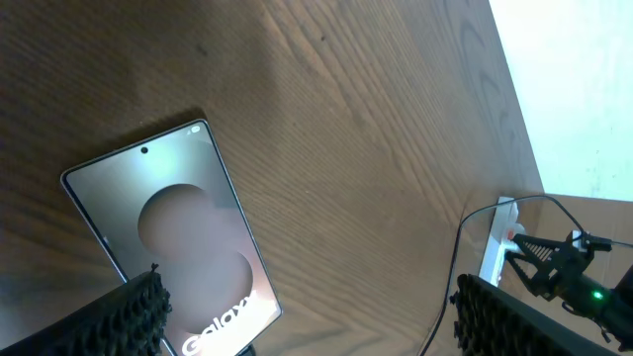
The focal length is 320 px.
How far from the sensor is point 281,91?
240mm

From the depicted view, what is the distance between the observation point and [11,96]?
0.137m

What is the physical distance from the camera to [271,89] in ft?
0.766

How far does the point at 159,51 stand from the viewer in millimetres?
178

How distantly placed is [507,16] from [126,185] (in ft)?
2.023

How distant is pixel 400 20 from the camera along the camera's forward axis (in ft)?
1.119

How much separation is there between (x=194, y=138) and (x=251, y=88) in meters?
0.059

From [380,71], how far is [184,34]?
19.9 cm

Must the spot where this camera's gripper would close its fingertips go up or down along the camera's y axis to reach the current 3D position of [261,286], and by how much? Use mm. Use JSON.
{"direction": "down", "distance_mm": 45}

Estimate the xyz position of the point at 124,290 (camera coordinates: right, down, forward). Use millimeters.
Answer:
(-49, 28, 80)

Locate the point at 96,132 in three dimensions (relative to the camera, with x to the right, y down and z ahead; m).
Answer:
(-0.112, -0.023, 0.160)

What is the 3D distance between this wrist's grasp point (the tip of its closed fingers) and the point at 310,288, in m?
0.201

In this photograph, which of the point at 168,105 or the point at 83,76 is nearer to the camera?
the point at 83,76

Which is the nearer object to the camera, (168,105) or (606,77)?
(168,105)

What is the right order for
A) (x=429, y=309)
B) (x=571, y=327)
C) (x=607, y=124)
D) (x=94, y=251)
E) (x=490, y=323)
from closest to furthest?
(x=490, y=323) → (x=94, y=251) → (x=429, y=309) → (x=607, y=124) → (x=571, y=327)

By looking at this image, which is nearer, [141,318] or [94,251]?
[141,318]

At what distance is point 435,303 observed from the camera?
49.1 centimetres

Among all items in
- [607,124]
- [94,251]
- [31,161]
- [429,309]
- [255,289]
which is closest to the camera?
[31,161]

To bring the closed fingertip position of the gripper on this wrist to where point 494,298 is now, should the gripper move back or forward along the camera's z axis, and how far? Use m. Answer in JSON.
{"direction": "back", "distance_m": 0.018}

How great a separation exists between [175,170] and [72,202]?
0.163 ft

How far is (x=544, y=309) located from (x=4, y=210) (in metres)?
1.116

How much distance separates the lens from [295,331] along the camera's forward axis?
27.9cm

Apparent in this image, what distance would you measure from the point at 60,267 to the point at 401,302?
36.1 centimetres

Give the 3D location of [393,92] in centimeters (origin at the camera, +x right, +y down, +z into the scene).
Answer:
(8.0, -9.2, 34.5)

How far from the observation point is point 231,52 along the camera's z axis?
0.683ft

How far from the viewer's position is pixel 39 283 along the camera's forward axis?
0.495 feet

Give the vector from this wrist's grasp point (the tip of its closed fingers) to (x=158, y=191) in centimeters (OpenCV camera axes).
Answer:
(-8.7, -2.7, 8.0)
